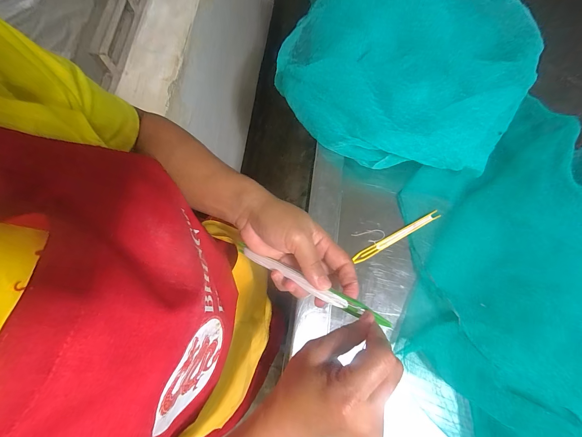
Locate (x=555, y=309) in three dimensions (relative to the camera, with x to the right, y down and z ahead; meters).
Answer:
(0.375, 0.129, 0.393)

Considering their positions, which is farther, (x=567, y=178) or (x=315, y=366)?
(x=567, y=178)

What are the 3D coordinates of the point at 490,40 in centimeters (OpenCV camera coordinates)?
(34.6, -30.8, 48.1)

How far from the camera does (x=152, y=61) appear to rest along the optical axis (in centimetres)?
59.2

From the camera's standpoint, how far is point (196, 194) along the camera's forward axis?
1.009ft

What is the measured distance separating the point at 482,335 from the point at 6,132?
54.0 cm

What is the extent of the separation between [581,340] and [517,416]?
14.0 centimetres

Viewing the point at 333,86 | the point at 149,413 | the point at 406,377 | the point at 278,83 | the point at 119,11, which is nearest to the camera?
the point at 149,413

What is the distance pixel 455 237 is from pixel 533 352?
0.597ft

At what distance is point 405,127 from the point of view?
42.3cm

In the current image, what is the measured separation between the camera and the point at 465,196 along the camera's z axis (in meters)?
0.48

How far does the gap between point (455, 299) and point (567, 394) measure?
16.0 centimetres

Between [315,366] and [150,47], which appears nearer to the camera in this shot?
[315,366]

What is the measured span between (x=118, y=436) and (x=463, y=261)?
1.562ft

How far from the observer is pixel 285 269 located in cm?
28.5

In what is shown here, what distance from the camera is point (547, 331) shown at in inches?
15.08

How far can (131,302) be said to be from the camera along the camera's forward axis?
15.5 centimetres

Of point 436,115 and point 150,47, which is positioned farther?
point 150,47

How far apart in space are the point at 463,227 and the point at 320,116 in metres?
0.30

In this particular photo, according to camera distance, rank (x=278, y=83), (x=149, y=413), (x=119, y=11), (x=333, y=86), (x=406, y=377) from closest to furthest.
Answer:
1. (x=149, y=413)
2. (x=406, y=377)
3. (x=333, y=86)
4. (x=278, y=83)
5. (x=119, y=11)

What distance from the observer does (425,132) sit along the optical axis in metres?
0.42

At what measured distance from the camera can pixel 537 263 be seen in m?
0.42

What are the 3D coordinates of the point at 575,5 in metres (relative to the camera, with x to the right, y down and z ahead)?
(1.235, -0.926, 1.206)
